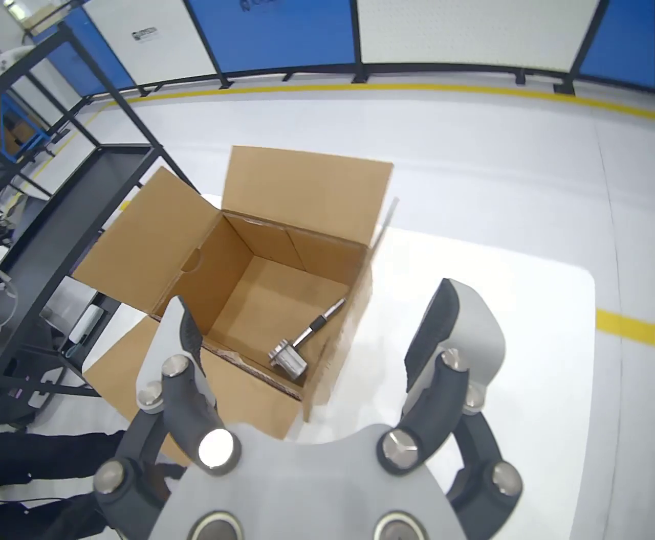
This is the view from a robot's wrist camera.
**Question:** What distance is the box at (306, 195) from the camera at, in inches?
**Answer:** about 15.7 inches

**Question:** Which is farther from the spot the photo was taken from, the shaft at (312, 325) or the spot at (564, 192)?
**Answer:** the spot at (564, 192)

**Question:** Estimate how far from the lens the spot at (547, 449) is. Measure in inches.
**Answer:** about 13.4 inches

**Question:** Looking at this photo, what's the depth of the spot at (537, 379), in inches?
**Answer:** about 15.2 inches

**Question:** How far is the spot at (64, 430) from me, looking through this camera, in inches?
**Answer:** about 44.7 inches

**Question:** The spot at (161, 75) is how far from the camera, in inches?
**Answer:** about 102.0 inches

